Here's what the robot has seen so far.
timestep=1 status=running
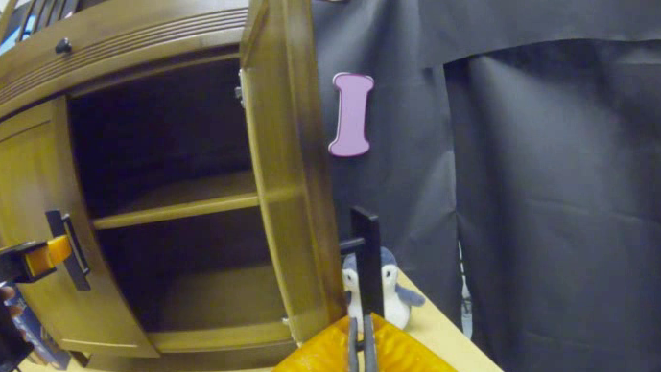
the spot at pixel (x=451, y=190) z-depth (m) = 1.079
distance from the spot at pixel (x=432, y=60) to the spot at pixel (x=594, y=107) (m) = 0.613
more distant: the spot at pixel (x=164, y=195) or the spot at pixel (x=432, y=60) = spot at pixel (x=432, y=60)
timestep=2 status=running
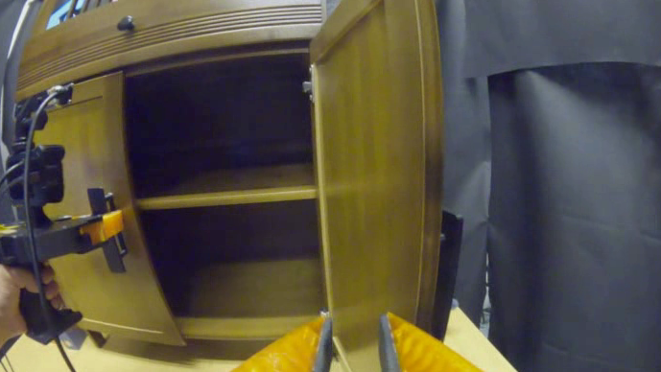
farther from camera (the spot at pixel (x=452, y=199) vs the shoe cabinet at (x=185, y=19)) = spot at pixel (x=452, y=199)
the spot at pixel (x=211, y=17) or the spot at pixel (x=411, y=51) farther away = spot at pixel (x=211, y=17)
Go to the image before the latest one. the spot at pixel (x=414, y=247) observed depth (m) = 1.154
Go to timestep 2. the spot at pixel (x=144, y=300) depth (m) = 0.422
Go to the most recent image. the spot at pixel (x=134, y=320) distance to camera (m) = 0.431
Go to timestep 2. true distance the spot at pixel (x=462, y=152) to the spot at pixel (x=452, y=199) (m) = 0.207
